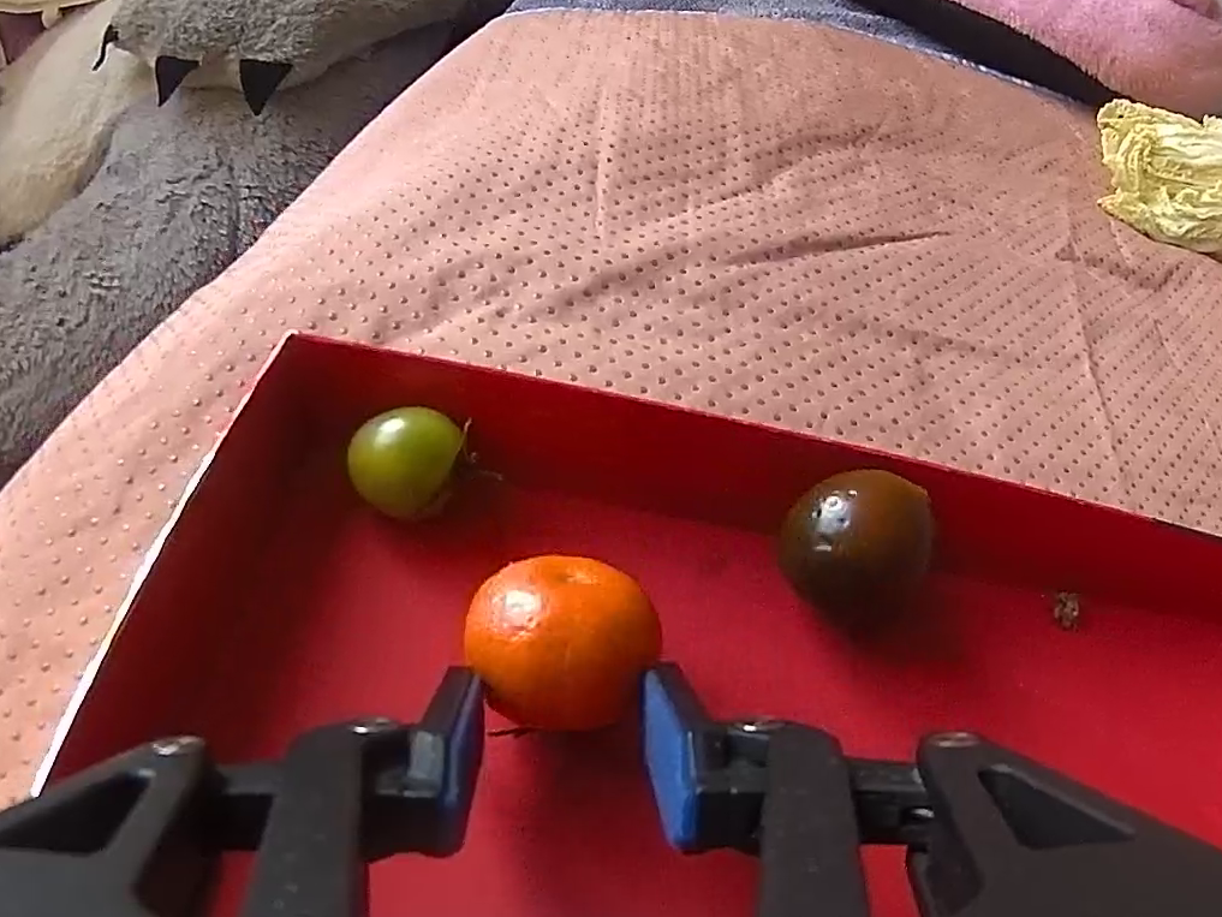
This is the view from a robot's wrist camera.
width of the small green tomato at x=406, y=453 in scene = 26 millimeters
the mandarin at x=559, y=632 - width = 35 millimeters
